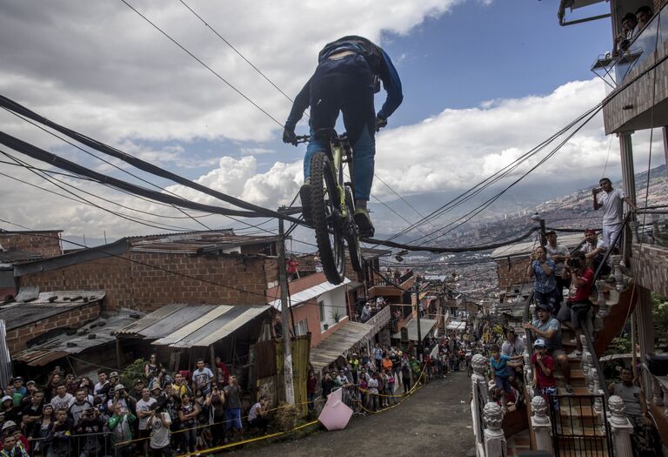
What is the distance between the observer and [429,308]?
4497 centimetres

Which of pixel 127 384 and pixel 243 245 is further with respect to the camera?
pixel 243 245

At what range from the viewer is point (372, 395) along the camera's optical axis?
15.0 meters

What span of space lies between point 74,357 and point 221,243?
6.70m

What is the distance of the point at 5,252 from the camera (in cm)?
2402

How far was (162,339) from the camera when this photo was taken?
12.2m

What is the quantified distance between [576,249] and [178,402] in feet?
31.9

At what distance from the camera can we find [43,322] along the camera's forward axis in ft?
45.7

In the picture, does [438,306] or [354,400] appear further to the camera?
[438,306]

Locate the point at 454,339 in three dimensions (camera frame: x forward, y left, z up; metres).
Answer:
(31.81, -8.60, -7.95)

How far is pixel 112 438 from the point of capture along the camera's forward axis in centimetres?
796

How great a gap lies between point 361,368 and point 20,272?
15.0 metres

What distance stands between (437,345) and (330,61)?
28.9 m

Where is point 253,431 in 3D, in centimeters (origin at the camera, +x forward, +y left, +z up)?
(1121, 202, -510)

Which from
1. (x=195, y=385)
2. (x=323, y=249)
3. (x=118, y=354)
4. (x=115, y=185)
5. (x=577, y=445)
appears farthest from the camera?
(x=118, y=354)

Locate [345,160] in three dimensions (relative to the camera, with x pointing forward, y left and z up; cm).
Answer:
(624, -16, 95)

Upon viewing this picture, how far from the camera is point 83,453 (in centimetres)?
762

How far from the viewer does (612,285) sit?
9.31 m

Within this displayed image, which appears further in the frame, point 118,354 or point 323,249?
point 118,354

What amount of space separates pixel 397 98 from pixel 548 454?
4.35 metres

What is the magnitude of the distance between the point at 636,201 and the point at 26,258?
1088 inches

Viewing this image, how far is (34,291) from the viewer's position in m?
18.8

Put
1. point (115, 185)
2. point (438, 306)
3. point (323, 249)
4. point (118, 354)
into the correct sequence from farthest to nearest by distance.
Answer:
1. point (438, 306)
2. point (118, 354)
3. point (323, 249)
4. point (115, 185)
